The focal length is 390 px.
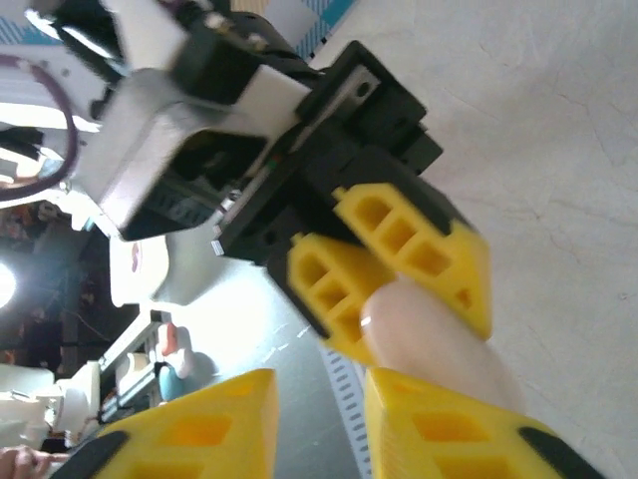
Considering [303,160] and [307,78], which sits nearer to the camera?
[303,160]

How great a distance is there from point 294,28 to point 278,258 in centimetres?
63.0

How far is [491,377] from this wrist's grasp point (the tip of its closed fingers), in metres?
0.047

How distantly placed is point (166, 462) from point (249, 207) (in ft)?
0.353

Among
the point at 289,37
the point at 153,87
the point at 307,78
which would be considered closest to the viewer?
the point at 153,87

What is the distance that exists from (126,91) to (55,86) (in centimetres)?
22.3

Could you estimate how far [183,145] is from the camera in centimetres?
9.0

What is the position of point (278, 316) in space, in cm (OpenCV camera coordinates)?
(-5.1, 10.8, 55.8)

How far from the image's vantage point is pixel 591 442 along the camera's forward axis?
0.289 m

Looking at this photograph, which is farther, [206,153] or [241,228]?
[241,228]

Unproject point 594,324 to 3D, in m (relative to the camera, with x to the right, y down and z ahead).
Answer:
(0.218, 0.065, 0.302)

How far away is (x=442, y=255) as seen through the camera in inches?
4.85

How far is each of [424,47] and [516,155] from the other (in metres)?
0.195

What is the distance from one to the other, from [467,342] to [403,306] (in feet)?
0.065

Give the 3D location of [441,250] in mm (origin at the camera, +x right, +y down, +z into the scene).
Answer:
(40, 3, 122)

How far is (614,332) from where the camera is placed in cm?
29.2

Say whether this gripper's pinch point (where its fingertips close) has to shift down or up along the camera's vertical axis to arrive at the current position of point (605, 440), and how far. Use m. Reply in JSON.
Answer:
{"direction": "down", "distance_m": 0.111}

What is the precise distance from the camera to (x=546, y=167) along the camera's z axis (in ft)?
1.144

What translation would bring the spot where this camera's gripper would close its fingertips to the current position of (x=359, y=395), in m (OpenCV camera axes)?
(0.049, 0.138, 0.346)

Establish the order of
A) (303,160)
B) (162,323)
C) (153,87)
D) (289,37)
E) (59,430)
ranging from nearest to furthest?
(153,87)
(303,160)
(289,37)
(162,323)
(59,430)

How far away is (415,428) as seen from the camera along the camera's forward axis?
0.210 feet

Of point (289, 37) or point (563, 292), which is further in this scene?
point (289, 37)

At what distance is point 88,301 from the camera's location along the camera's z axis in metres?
3.269

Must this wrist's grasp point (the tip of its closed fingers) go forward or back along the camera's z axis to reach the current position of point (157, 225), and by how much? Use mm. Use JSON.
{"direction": "forward", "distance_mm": 19}

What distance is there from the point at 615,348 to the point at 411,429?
313 mm

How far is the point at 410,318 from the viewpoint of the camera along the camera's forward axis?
0.111 meters

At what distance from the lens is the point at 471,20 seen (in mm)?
435
